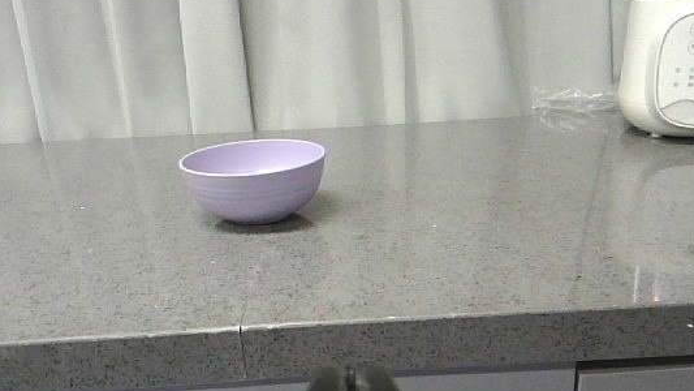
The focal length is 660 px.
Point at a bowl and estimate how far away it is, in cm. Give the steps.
Position in the image: (255, 181)
Endpoints: (188, 181), (319, 181)
Size in the image = 319 - 188 = 131 px
Actual size ≈ 11.2 cm
Depth = focal length · actual size / size in the image = 660 · 11.2 / 131 = 56.4 cm
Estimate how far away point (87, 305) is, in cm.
45.5
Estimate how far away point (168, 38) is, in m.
0.97
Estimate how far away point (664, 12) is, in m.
0.75
